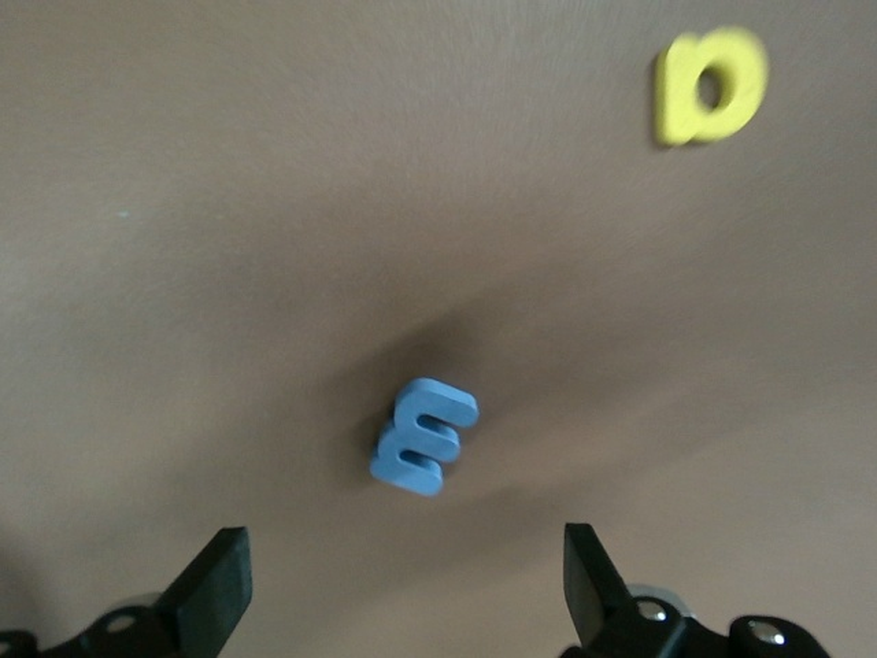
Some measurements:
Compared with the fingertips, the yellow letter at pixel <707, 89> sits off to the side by 81 millimeters right.
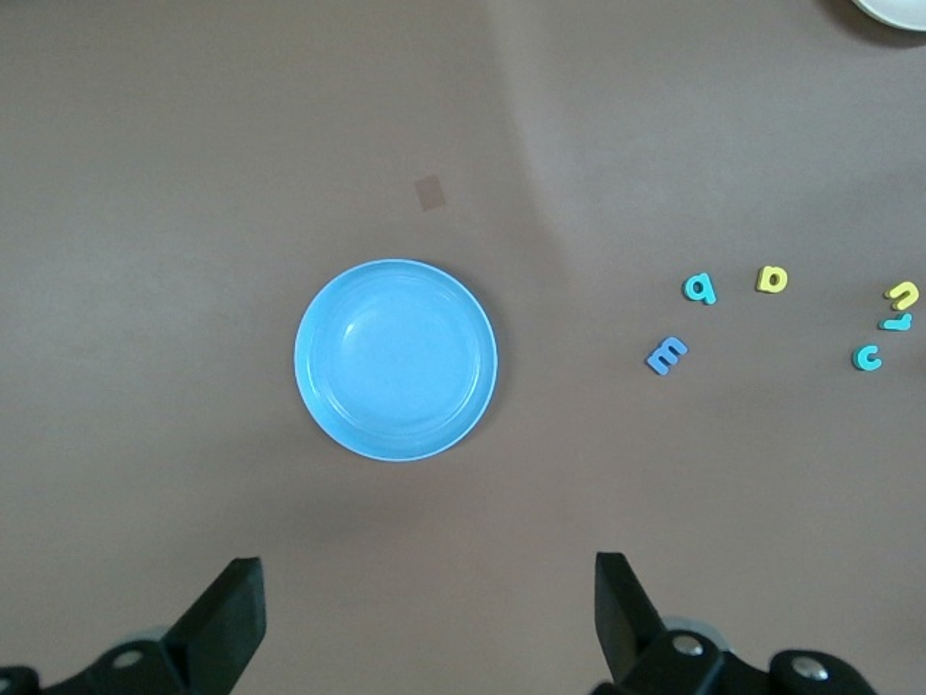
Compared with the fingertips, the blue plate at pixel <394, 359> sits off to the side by 64 millimeters left.
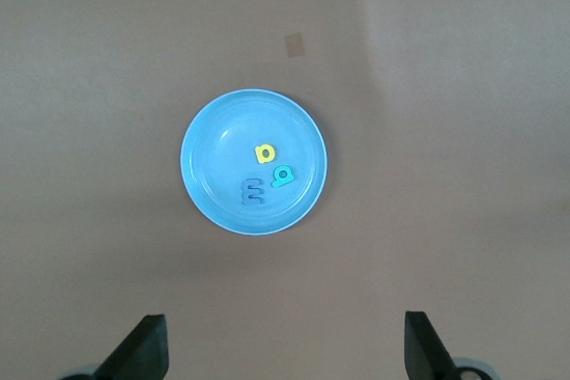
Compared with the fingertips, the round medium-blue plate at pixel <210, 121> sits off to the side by 129 millimeters left.
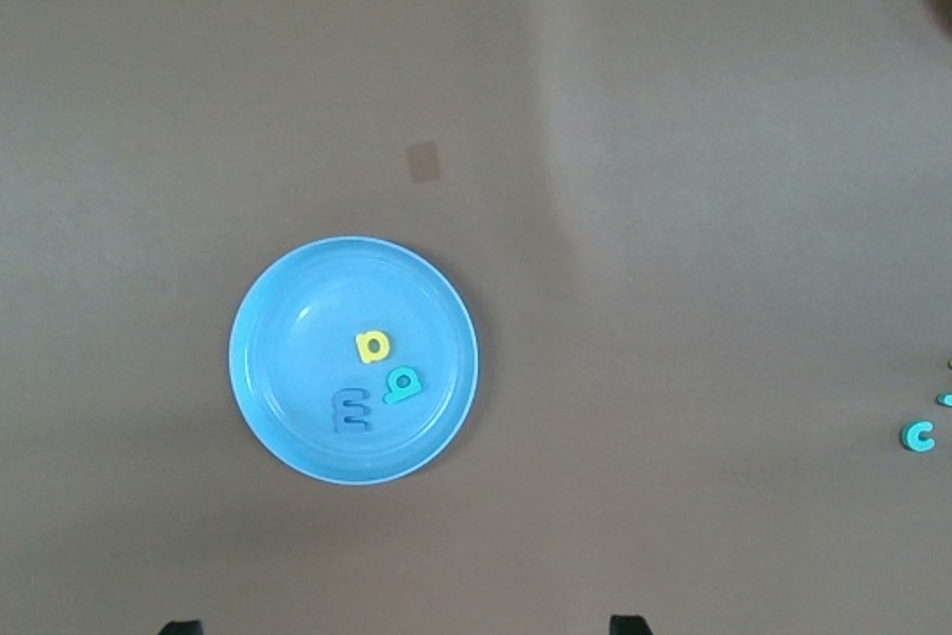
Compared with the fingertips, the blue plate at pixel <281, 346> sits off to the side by 131 millimeters left.
